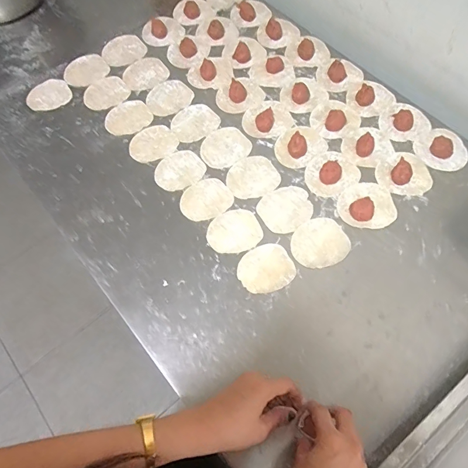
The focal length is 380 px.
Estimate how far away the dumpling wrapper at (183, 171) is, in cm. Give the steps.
Opposite edges: (156, 184), (200, 158)
Real span ≈ 8.4 cm
Span in the image = √((200 − 156)² + (184 − 158)²) = 51 px
Distance from the camera = focal length × real span ÷ span in the image = 380 × 8.4 ÷ 51 = 62.6 cm
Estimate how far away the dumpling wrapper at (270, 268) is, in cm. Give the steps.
Opposite edges: (236, 270), (296, 270)
Real span ≈ 8.7 cm
Span in the image = 296 − 236 = 60 px
Distance from the camera = focal length × real span ÷ span in the image = 380 × 8.7 ÷ 60 = 55.1 cm
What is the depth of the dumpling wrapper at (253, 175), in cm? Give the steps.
Opposite edges: (226, 178), (281, 178)
Real span ≈ 9.0 cm
Span in the image = 281 − 226 = 55 px
Distance from the camera = focal length × real span ÷ span in the image = 380 × 9.0 ÷ 55 = 62.2 cm
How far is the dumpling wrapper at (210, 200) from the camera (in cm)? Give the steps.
Opposite edges: (182, 214), (227, 187)
Real span ≈ 8.4 cm
Span in the image = √((227 − 182)² + (214 − 187)²) = 52 px
Distance from the camera = focal length × real span ÷ span in the image = 380 × 8.4 ÷ 52 = 61.4 cm
